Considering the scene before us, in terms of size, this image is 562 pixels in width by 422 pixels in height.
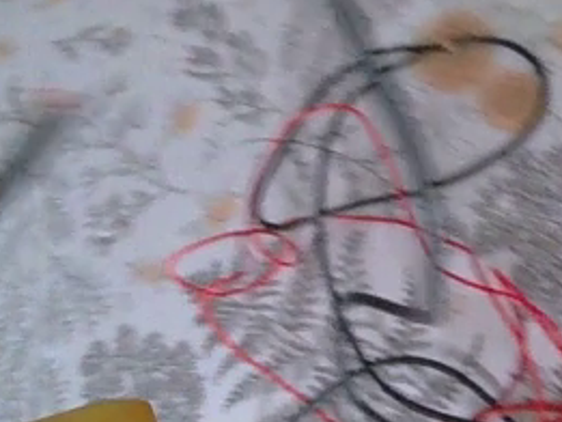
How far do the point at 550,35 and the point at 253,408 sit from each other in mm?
203

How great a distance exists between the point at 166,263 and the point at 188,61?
0.11m

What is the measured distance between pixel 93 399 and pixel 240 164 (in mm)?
122

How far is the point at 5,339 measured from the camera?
0.44 m

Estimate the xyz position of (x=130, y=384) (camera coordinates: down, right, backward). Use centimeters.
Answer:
(7.5, -6.4, -40.0)

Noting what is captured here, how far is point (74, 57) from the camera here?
19.23 inches

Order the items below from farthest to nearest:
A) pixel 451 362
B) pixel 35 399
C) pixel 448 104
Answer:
pixel 35 399 → pixel 448 104 → pixel 451 362

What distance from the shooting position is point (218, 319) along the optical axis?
1.277ft

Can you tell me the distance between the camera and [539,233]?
33.0 centimetres

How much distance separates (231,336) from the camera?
38.3cm

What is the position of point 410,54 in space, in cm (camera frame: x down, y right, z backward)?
(-7.3, 6.0, -38.5)

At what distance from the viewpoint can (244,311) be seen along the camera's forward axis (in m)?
0.39

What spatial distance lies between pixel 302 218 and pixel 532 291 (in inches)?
4.36

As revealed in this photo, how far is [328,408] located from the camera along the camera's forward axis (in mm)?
351

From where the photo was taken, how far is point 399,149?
1.222 ft

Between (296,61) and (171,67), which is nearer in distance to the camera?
(296,61)

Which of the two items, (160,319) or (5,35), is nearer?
(160,319)

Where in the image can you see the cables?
(427, 364)
